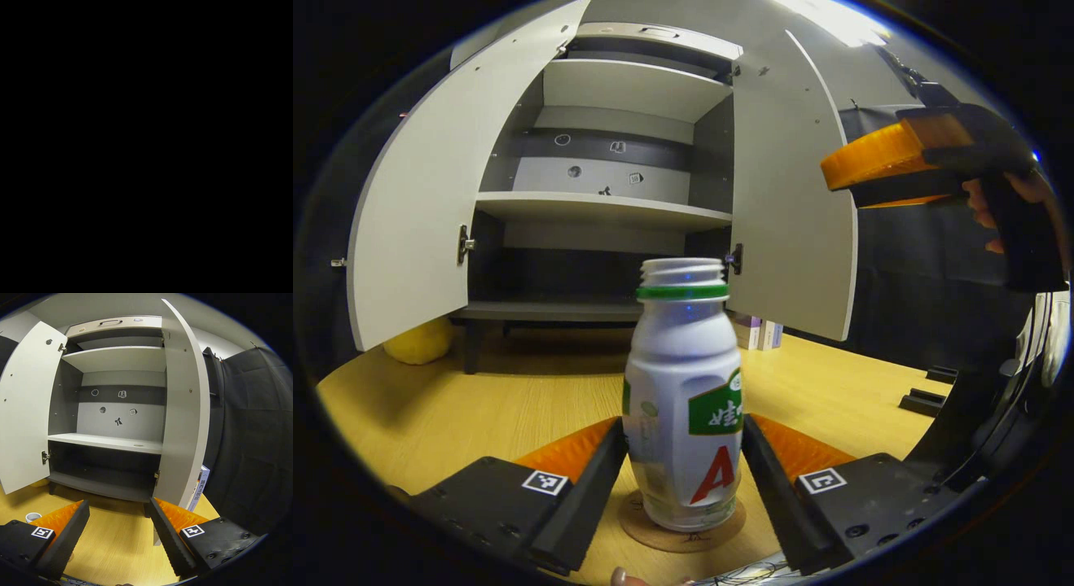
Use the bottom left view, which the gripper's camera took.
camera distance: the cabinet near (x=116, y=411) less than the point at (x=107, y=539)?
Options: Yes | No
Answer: No
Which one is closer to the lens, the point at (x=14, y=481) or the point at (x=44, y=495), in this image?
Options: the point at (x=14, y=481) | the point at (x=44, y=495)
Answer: the point at (x=14, y=481)
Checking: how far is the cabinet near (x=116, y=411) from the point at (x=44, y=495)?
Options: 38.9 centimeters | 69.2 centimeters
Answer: 69.2 centimeters
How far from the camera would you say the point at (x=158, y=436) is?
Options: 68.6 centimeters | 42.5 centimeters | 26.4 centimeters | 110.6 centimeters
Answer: 68.6 centimeters
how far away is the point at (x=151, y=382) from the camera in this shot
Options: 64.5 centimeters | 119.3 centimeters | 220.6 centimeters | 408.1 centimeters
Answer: 64.5 centimeters
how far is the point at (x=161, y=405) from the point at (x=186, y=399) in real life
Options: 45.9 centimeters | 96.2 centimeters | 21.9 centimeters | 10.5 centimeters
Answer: 45.9 centimeters
